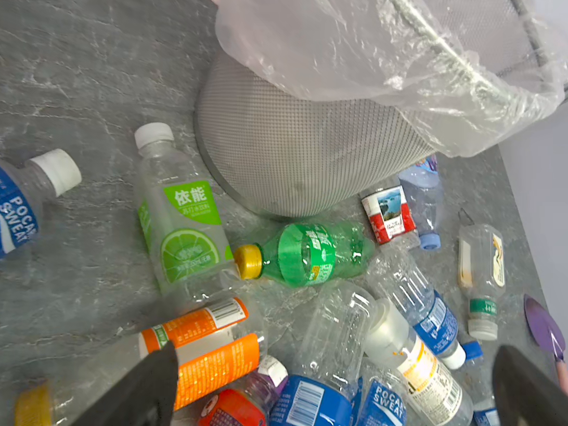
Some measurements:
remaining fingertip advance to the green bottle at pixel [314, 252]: 22 centimetres
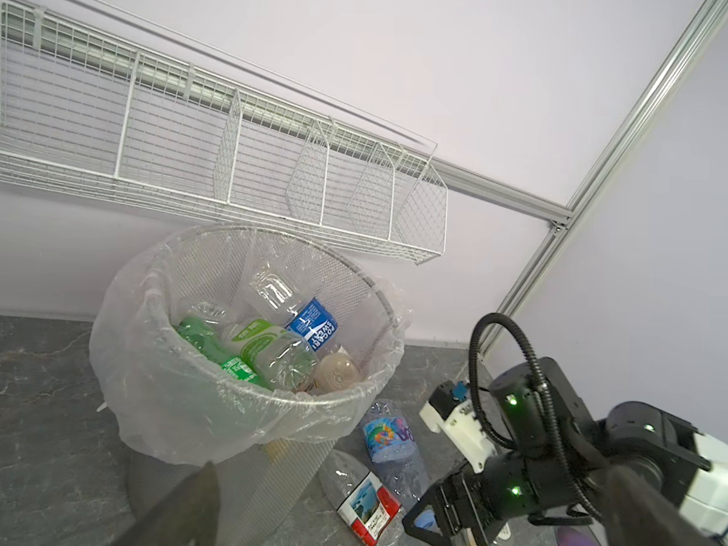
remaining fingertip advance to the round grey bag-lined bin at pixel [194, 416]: 17 centimetres
